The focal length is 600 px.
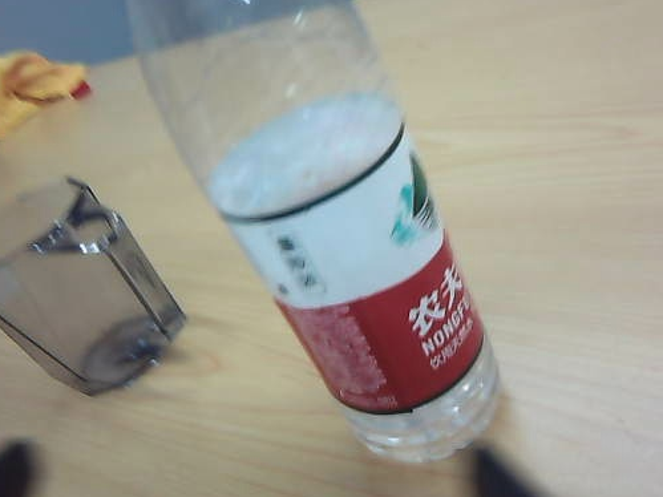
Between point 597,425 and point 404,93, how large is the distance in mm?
330

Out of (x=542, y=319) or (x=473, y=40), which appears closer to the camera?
(x=542, y=319)

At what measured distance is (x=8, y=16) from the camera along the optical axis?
2036mm

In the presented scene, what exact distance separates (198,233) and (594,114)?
27.8 cm

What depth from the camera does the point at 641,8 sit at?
1.431 ft

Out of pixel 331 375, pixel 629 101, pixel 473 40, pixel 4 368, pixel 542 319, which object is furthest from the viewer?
pixel 473 40

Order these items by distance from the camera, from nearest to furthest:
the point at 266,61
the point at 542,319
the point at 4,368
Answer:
the point at 266,61, the point at 542,319, the point at 4,368

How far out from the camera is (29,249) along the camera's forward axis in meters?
0.279

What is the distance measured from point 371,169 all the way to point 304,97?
0.026 meters

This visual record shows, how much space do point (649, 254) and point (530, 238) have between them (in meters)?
0.054

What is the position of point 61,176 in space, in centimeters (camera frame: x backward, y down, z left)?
(-68.7, -8.4, 31.1)

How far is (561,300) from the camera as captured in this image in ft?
0.878

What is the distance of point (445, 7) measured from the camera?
1.967 ft

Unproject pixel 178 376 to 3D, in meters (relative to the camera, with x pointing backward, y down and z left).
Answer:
(-0.330, 0.070, 0.083)

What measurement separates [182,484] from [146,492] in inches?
0.74

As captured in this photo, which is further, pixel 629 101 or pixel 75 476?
pixel 629 101

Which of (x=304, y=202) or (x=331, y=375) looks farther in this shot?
(x=331, y=375)

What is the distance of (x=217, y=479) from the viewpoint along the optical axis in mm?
267

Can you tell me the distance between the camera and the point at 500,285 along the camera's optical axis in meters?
0.289

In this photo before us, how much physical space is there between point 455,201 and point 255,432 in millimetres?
172

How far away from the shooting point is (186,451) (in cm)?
28.6

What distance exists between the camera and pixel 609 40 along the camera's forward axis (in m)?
0.422

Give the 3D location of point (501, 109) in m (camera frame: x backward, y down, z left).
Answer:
(-0.410, -0.094, -0.115)
